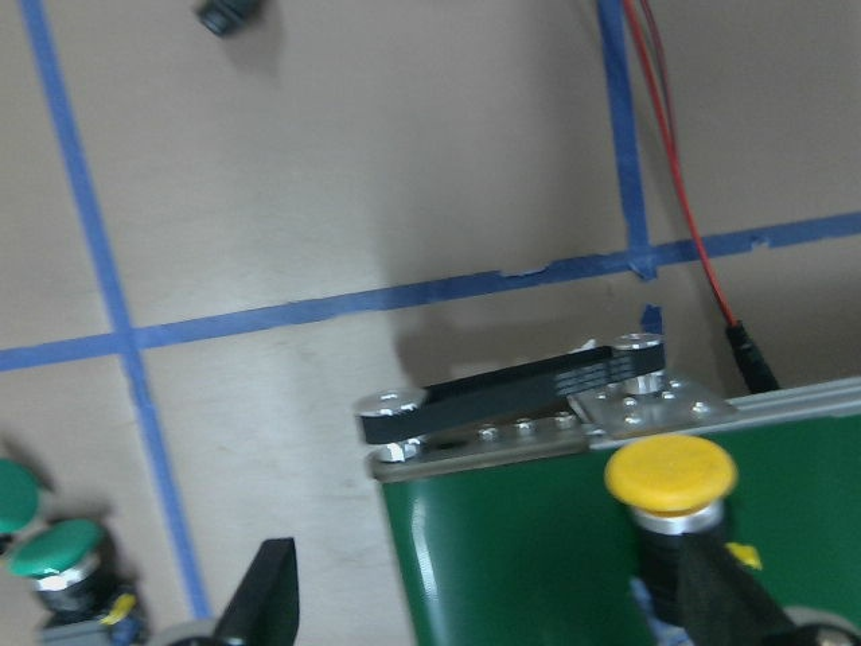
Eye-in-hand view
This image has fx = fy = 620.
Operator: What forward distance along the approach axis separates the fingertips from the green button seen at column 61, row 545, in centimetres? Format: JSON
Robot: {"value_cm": 13.3}
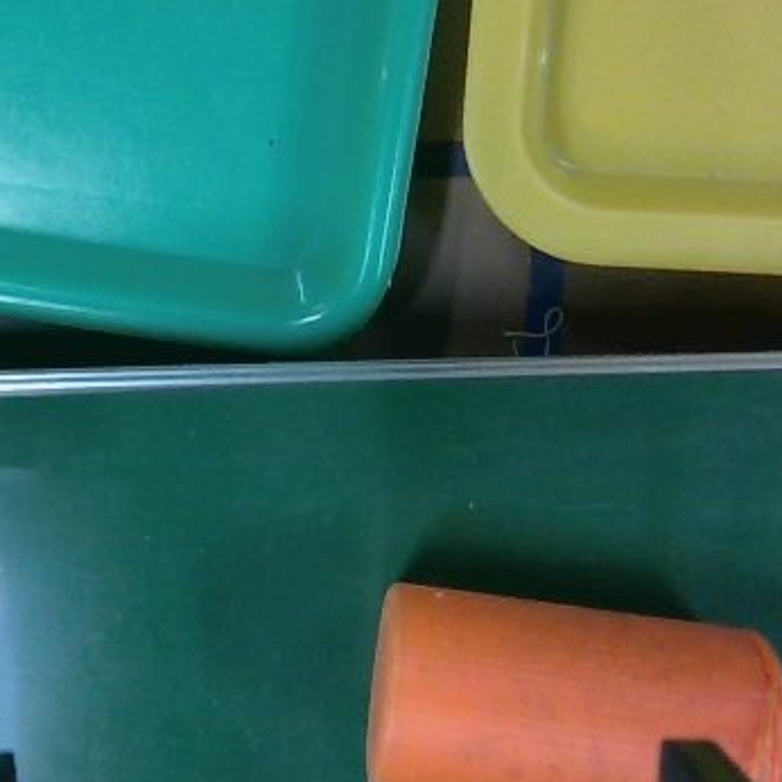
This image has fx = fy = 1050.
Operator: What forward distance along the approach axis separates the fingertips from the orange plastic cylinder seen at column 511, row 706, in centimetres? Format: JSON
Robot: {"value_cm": 5.9}
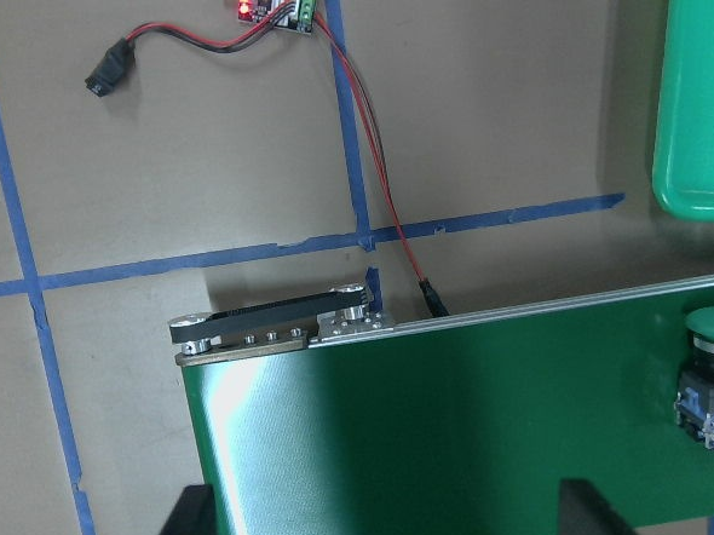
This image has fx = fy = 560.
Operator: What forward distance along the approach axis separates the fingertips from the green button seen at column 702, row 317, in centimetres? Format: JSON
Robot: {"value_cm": 17.5}
